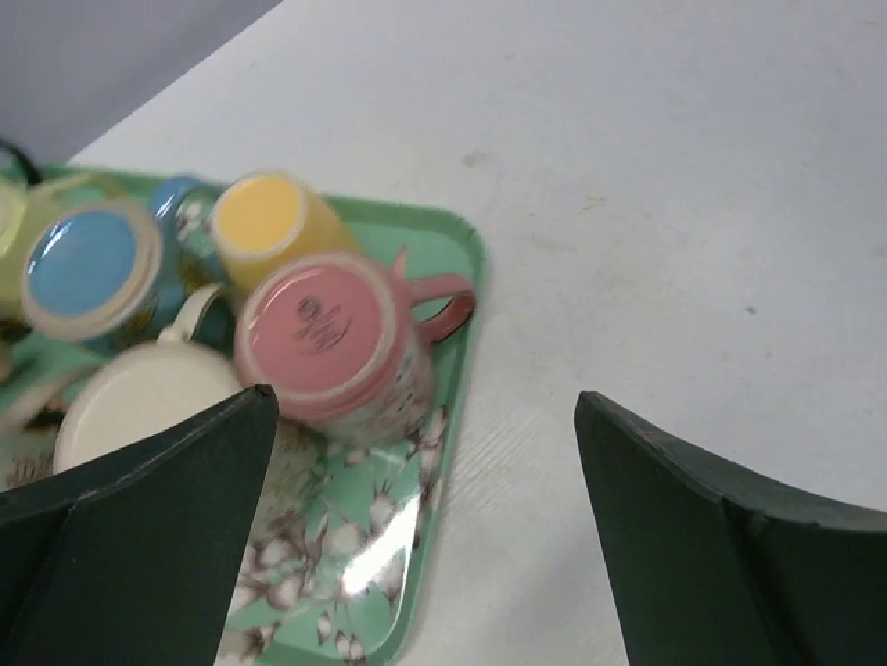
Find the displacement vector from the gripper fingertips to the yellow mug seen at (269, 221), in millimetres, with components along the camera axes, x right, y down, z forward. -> -87, -81, 144
